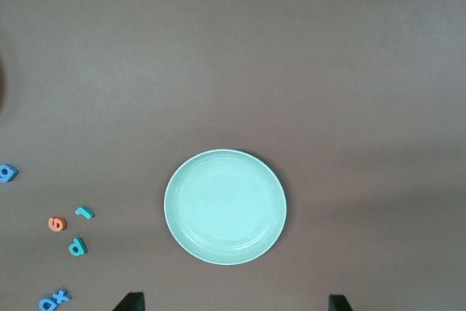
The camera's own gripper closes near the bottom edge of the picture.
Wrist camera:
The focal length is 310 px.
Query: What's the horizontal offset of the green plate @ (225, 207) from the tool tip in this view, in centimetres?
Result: 4.4 cm to the left
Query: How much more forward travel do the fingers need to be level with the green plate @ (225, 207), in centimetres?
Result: 36.7 cm
